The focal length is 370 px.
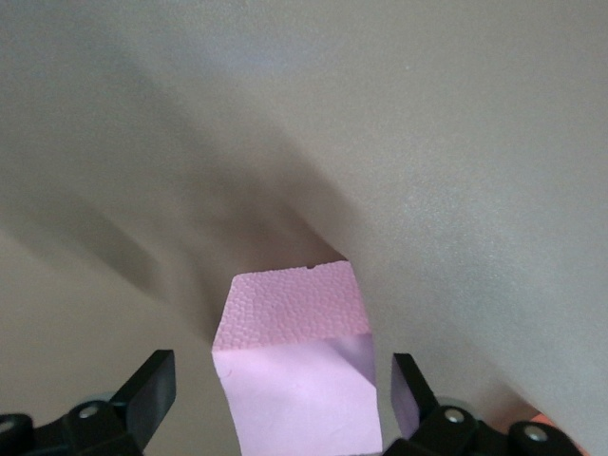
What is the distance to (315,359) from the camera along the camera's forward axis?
5.32 inches

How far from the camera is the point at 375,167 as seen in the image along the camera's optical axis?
0.561 ft

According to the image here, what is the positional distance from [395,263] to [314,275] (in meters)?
0.043

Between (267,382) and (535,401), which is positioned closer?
(267,382)

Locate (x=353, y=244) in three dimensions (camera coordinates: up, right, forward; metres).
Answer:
(-0.006, 0.023, 0.184)

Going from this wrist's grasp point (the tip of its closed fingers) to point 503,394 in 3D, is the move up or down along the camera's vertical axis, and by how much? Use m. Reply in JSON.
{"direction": "down", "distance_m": 0.037}

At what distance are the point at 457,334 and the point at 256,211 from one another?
131 mm

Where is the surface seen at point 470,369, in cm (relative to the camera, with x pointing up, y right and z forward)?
(-8.0, 9.6, 21.4)

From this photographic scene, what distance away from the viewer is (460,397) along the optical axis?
0.222m

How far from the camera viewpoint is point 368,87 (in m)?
0.159

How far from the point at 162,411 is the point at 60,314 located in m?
0.097

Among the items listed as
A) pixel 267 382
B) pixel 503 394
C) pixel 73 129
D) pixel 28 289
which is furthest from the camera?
pixel 503 394

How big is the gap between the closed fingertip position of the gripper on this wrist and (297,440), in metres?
0.028

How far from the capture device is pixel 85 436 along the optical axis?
9.3cm

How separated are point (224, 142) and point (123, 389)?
4.13 inches

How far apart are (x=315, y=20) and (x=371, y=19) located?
0.90 inches

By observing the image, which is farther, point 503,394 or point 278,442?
point 503,394

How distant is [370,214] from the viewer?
0.179 meters

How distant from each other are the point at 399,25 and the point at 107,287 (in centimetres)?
18.5

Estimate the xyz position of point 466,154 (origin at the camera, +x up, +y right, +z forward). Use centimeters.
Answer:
(3.6, 7.4, 17.0)

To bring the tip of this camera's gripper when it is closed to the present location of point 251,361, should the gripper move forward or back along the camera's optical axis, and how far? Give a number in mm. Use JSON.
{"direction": "back", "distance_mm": 29}

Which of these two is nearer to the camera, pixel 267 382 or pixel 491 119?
pixel 267 382

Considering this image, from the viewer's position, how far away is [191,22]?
0.148m

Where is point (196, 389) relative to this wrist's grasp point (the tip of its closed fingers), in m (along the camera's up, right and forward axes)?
(-0.029, -0.054, 0.049)

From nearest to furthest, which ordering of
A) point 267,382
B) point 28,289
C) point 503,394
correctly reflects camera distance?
point 267,382 < point 28,289 < point 503,394

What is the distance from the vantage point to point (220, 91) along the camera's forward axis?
0.517ft

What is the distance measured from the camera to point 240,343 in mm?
138
